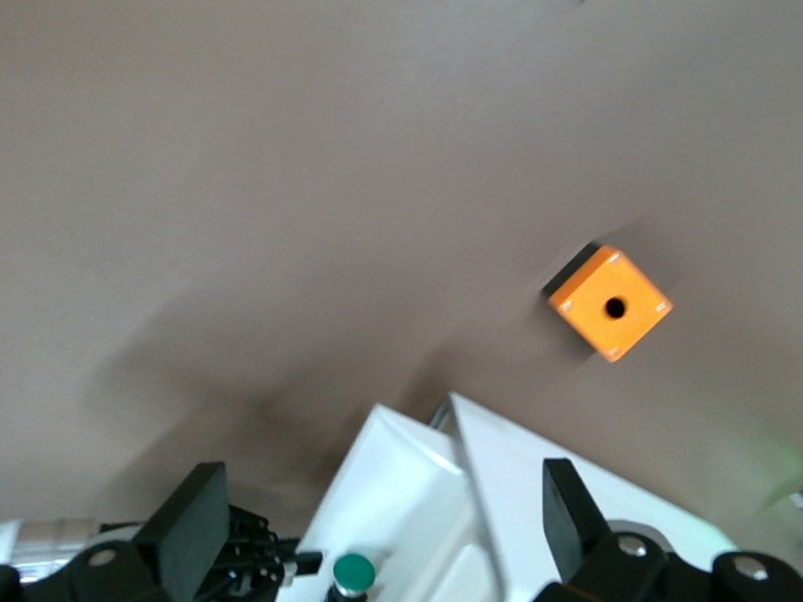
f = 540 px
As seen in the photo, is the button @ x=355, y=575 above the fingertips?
No.
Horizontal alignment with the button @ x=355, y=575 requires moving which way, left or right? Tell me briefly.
Left, that's it.
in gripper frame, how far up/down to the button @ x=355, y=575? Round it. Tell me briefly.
Move 10 inches down.
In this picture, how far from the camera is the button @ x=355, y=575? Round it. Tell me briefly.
It's roughly 20 inches from the lens.
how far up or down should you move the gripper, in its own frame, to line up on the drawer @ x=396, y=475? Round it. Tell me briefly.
The gripper should go 6 inches down.
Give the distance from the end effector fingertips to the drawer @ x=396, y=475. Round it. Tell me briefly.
I'd put it at 14 inches.
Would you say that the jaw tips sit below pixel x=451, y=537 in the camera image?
No.
